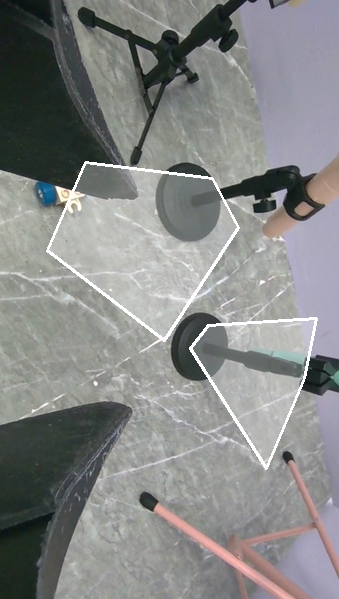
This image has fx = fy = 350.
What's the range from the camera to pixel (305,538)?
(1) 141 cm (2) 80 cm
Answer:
2
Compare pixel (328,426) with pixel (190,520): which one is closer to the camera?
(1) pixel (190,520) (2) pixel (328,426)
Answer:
1
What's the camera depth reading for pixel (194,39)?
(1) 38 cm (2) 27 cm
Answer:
1
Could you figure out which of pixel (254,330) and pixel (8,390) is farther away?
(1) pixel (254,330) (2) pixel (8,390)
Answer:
1
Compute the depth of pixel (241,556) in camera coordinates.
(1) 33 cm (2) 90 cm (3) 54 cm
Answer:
3
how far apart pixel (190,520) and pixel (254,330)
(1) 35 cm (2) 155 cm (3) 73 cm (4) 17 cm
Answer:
1
